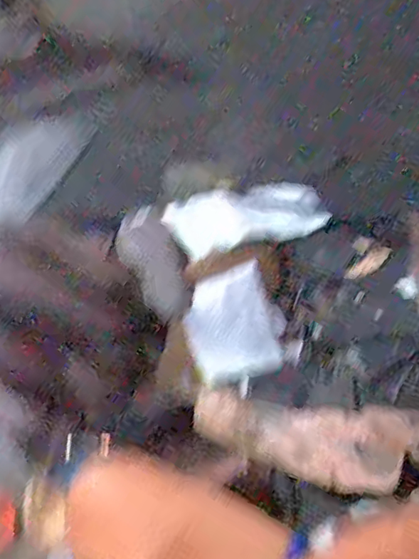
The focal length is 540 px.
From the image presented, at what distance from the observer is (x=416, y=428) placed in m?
0.685

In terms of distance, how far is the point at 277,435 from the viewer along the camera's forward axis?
690 mm

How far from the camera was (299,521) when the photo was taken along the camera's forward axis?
2.005ft

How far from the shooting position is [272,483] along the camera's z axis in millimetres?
644

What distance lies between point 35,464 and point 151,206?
1.571 feet

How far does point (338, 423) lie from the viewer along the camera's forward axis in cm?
69.5

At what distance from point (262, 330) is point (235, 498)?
0.257 meters

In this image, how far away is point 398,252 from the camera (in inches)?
34.66

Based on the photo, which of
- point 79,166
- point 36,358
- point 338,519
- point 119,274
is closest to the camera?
point 338,519

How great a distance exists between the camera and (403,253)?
0.877m

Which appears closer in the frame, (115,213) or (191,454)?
(191,454)

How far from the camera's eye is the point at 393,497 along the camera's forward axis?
0.622 meters

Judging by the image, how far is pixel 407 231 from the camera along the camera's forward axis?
0.861 metres

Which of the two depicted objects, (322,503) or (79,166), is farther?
(79,166)

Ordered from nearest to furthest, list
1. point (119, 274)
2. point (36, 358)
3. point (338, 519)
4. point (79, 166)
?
point (338, 519)
point (36, 358)
point (119, 274)
point (79, 166)

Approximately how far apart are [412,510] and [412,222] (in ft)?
1.439

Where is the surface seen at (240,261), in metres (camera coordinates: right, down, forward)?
(0.048, -0.028, 0.848)

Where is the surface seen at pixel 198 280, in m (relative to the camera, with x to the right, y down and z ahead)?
(-0.016, 0.001, 0.842)

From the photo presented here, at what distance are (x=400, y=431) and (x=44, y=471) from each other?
1.445 ft

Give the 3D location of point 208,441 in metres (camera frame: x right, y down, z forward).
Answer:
(-0.002, 0.201, 0.678)

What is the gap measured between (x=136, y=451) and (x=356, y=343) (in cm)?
36.6

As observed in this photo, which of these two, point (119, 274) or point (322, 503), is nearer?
point (322, 503)

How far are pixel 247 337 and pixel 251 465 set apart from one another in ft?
0.659
